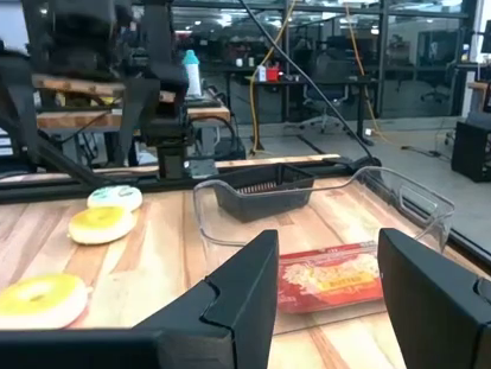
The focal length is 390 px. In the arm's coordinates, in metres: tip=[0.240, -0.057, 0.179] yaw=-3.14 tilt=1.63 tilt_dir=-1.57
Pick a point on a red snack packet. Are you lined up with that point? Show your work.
Red snack packet: at (330, 280)
Going straight down, the gripper lands: below the image
Gap right in the image ~ 0.015 m
Gap up in the image ~ 0.259 m
Image right, in the arm's axes = (cos(yaw), sin(yaw)) = (cos(-3.14), sin(-3.14)) = (-1.000, -0.002)
Image up, in the arm's axes = (-sin(yaw), cos(yaw)) = (0.002, -1.000)
Move = gap right * image right + gap up * image up = 0.015 * (-1.000, -0.002) + 0.259 * (0.002, -1.000) = (-0.014, -0.259) m
Goal = tip + move = (0.240, -0.057) + (-0.014, -0.259) = (0.226, -0.316) m
Distance to move = sqrt((-0.014)**2 + (-0.259)**2) = 0.259 m
Lined up (within 0.02 m)? 0.259 >= 0.02, so no
